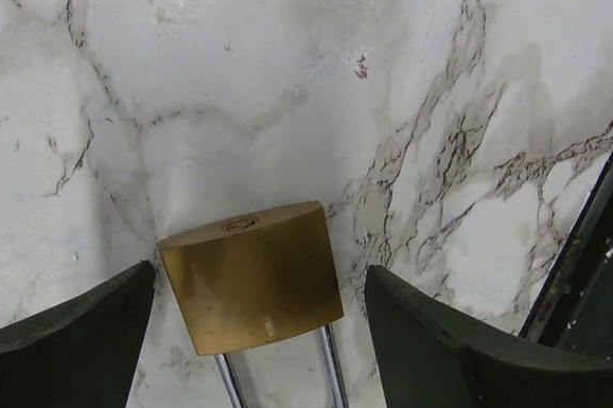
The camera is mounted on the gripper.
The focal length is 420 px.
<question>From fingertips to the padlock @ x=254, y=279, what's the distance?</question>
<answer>Around 1 cm, I'd say.</answer>
